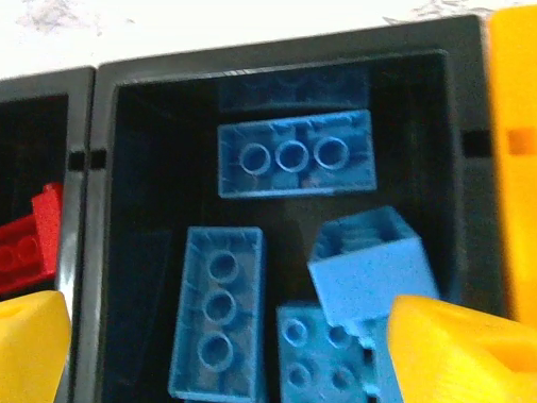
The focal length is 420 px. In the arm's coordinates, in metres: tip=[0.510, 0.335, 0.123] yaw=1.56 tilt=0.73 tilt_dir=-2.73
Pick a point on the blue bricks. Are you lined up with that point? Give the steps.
Blue bricks: at (296, 155)
Spot straight below the gripper: (308, 283)
Error right in the picture ≈ 0.001 m
Error up in the picture ≈ 0.053 m
Picture right, in the arm's axes = (cos(yaw), sin(yaw)) = (cos(1.56), sin(1.56)) = (0.011, 1.000)
Picture up, in the arm's axes = (-sin(yaw), cos(yaw)) = (-1.000, 0.011)
Move = error right × picture right + error up × picture up = 0.001 × (0.011, 1.000) + 0.053 × (-1.000, 0.011) = (-0.053, 0.002) m
Goal = tip + move = (0.510, 0.335) + (-0.053, 0.002) = (0.457, 0.337) m
Distance to move = √((-0.053)² + 0.002²) = 0.053 m
Lined up (within 0.02 m)? 0.053 ≥ 0.02, so no
